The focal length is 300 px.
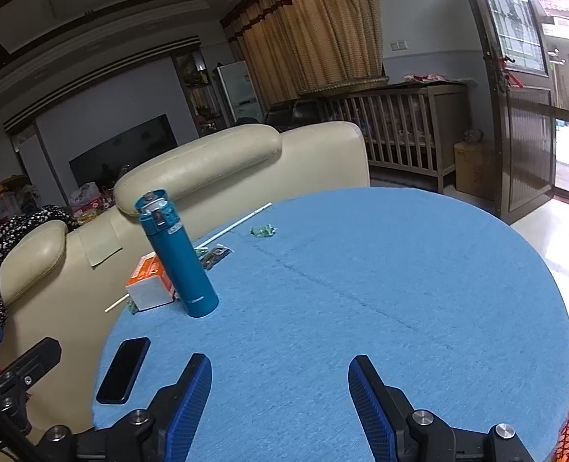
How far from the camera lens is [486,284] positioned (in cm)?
37.9

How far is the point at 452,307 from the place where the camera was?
0.364 metres

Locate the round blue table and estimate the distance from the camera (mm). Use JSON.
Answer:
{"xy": [344, 326], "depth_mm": 392}

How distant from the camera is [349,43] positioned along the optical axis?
2.639 m

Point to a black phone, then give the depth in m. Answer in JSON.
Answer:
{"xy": [124, 369], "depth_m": 0.402}

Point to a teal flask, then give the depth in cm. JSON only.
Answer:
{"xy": [181, 259], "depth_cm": 45.6}

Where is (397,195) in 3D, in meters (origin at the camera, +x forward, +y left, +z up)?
(0.749, -0.300, 0.102)

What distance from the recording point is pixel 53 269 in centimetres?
63.0

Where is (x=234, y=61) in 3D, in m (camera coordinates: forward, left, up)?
(4.331, 0.795, 2.882)

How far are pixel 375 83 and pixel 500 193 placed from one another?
52.27 inches

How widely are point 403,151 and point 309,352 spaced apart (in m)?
2.138

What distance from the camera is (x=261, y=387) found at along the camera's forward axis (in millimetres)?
332

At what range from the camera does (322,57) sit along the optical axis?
302.4 centimetres

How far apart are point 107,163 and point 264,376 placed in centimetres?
429.4

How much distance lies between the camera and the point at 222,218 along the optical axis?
87.0 centimetres

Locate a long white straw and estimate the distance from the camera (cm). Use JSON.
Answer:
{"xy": [233, 226], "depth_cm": 82.1}

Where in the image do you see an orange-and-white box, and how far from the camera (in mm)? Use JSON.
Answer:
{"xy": [149, 285], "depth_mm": 541}

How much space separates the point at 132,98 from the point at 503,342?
4.711 meters

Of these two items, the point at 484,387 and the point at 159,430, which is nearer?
the point at 159,430

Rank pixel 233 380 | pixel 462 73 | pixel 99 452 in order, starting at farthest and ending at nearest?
pixel 462 73
pixel 233 380
pixel 99 452

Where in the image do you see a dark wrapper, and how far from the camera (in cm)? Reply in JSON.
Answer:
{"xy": [214, 254], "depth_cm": 67.7}

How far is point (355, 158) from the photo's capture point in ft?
3.515

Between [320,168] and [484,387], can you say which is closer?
[484,387]
